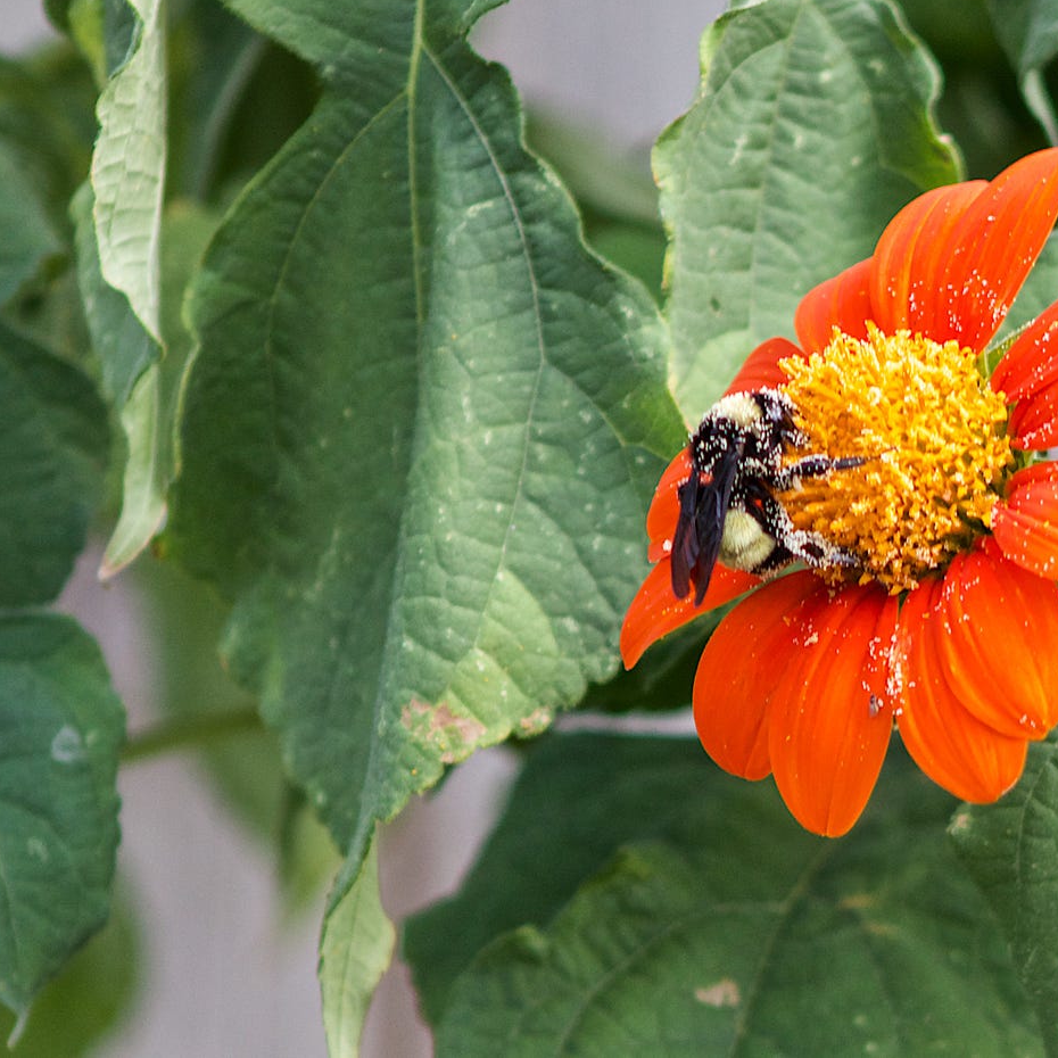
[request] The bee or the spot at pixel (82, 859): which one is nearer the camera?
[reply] That would be the bee.
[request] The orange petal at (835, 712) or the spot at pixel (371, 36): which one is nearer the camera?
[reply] The closer one is the orange petal at (835, 712).
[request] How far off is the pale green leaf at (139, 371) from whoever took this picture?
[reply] Approximately 20.2 cm.
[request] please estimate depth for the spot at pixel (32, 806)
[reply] Its depth is about 24.1 cm.
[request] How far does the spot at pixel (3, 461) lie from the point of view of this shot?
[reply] 26.2 cm from the camera.
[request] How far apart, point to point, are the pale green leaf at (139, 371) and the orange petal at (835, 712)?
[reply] About 7.0 cm.
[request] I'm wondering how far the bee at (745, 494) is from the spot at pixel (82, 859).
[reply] Approximately 9.0 cm.
